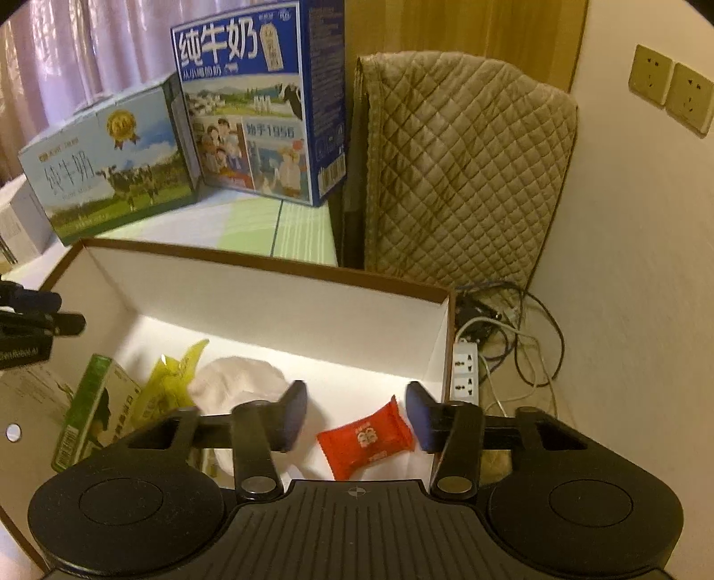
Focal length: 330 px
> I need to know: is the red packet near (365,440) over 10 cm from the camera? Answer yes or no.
yes
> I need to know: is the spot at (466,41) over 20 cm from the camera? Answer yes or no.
yes
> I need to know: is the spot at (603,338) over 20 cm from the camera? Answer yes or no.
yes
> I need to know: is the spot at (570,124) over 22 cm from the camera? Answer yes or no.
yes
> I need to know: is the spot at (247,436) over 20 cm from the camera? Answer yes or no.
no
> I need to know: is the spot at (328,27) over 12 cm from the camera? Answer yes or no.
yes
